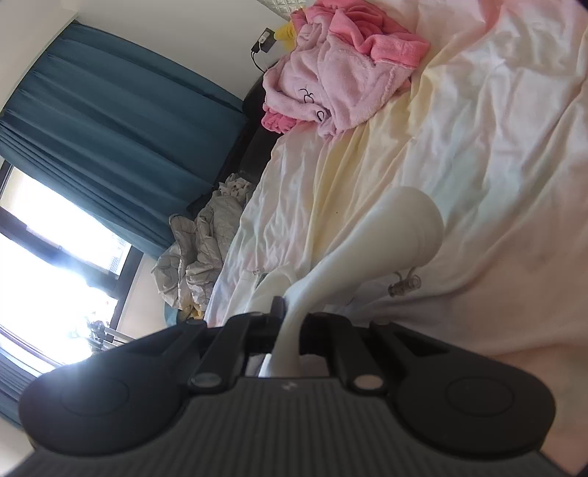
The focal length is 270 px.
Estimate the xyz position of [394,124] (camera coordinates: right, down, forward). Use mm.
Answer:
(155, -163, 356)

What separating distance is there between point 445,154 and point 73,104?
2.056 metres

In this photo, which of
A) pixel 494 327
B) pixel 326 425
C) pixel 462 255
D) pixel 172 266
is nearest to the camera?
pixel 326 425

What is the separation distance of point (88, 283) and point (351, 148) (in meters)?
1.869

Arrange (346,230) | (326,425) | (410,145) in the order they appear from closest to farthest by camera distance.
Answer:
(326,425) < (410,145) < (346,230)

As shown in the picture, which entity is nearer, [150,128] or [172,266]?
[172,266]

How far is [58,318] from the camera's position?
1.429 meters

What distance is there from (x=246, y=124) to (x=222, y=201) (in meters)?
0.839

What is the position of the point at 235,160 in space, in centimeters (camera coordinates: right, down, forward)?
(-35.2, -50.4, 175.8)

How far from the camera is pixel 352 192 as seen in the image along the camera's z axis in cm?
40.6

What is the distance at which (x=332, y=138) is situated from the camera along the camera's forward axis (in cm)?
53.8

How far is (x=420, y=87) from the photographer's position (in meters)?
0.325

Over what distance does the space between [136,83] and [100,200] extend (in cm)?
84.3

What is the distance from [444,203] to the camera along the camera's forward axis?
0.795 feet

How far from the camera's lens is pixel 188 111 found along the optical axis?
1.655 meters

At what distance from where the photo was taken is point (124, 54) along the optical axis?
1375 mm

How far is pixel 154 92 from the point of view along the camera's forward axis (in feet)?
5.014

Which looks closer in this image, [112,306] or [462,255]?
[462,255]

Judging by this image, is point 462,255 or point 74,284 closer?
point 462,255

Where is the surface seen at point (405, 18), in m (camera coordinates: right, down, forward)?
(0.210, -0.391, 0.341)

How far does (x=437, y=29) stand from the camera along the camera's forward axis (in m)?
0.297

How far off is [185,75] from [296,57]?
4.952 ft

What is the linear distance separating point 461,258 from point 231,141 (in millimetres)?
1821
